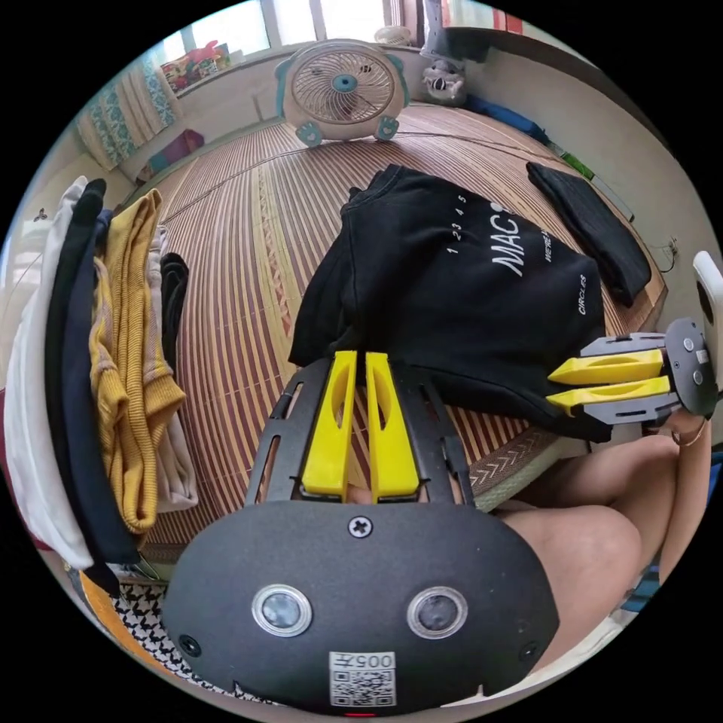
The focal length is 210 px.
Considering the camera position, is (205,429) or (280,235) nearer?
(205,429)

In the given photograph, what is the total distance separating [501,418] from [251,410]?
0.247 metres

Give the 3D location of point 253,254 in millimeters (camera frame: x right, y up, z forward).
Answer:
(-142, 144, 227)

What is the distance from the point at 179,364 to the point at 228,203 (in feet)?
1.025

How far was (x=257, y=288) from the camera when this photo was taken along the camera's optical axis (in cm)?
21.4

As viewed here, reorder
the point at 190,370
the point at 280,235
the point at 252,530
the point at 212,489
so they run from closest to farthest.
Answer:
1. the point at 252,530
2. the point at 212,489
3. the point at 190,370
4. the point at 280,235

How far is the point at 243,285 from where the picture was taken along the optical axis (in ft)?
0.707

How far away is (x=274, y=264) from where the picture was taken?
0.729ft

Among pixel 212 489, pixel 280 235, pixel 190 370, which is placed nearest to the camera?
pixel 212 489

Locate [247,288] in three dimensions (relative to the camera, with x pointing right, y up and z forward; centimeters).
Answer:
(-13.5, 9.1, 21.4)

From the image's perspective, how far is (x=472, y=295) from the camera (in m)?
0.199

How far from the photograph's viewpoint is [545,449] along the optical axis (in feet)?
0.577

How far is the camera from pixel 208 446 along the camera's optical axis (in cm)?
17.2

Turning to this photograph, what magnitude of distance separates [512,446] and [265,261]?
1.145ft

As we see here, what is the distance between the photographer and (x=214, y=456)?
17.0 centimetres

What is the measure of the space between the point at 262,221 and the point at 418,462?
1.133 ft

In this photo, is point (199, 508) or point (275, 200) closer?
point (199, 508)

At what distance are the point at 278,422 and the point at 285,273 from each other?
0.197 metres

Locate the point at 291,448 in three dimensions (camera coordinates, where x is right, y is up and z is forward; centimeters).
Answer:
(-2.7, -2.9, 7.1)

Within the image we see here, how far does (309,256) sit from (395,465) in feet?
0.783

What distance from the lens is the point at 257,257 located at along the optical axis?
226mm

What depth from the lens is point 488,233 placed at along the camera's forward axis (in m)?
0.220

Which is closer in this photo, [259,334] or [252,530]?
[252,530]
